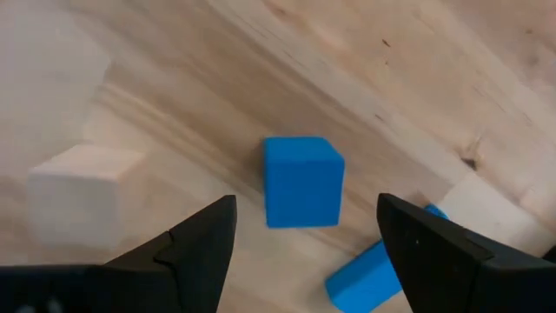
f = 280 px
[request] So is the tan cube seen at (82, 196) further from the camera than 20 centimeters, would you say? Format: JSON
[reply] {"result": false}
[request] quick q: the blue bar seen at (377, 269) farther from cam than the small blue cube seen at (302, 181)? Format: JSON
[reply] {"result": true}
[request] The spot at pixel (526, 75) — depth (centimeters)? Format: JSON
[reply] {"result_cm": 14}
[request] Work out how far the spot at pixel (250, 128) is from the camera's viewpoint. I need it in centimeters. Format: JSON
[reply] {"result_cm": 13}
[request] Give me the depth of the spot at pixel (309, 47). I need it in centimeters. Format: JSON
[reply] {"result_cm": 12}
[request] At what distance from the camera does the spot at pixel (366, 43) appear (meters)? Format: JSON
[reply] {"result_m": 0.12}
